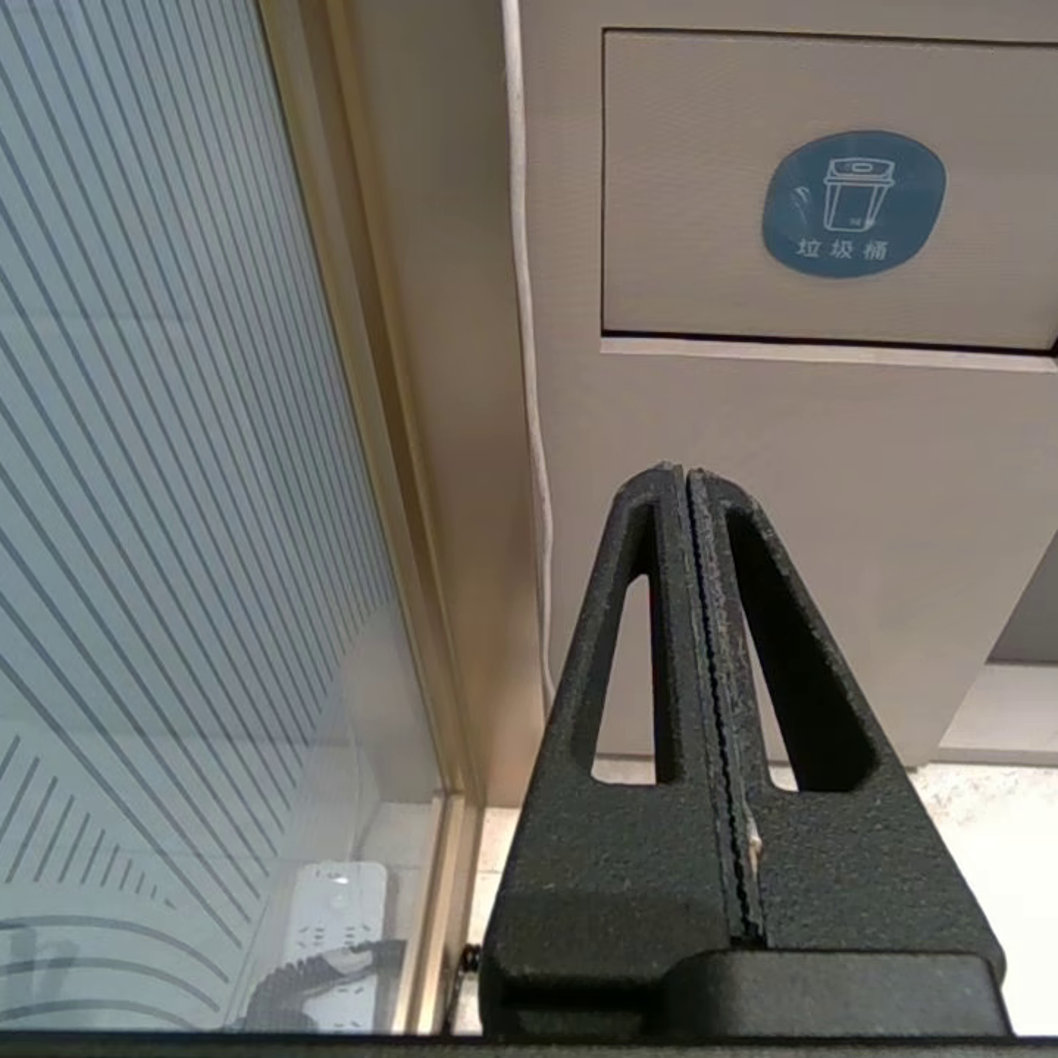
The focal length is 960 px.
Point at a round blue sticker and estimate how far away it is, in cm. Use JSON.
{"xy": [857, 185], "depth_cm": 51.4}
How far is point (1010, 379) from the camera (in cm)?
59.4
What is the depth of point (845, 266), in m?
0.556
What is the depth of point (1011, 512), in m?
0.685
